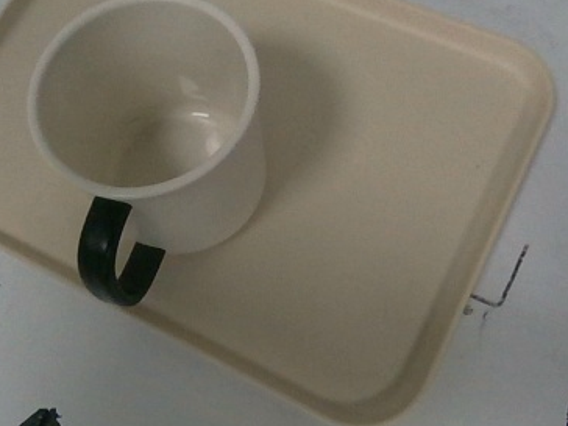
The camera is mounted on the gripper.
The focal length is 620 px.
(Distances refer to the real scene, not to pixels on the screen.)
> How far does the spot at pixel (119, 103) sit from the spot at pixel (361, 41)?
about 14.4 cm
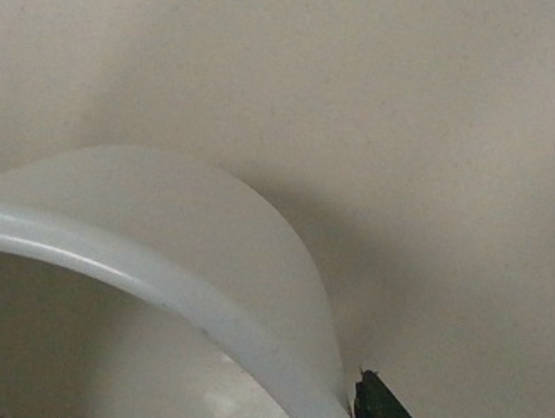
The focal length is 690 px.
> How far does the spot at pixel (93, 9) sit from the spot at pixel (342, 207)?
about 8.4 cm
